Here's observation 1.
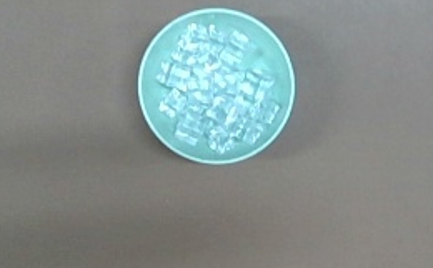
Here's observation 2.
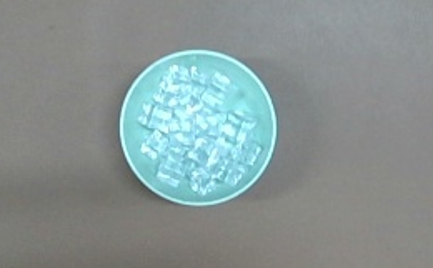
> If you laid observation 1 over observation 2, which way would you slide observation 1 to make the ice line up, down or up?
down
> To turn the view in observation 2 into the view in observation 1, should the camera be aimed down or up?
down
